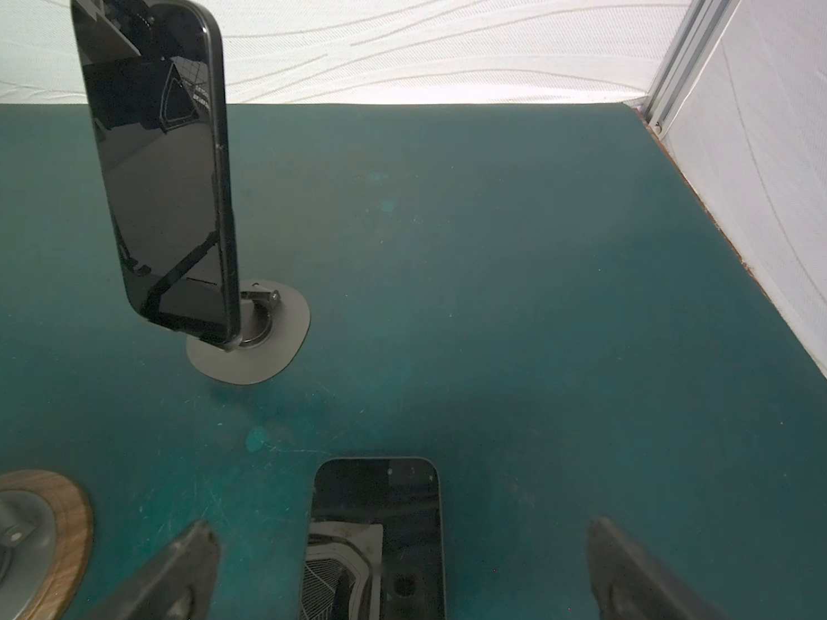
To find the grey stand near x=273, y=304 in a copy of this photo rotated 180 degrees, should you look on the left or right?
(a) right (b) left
(a)
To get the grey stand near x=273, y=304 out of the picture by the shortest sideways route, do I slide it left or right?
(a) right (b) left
(b)
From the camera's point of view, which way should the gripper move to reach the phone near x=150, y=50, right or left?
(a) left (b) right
(a)
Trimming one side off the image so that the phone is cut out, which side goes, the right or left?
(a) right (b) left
(b)
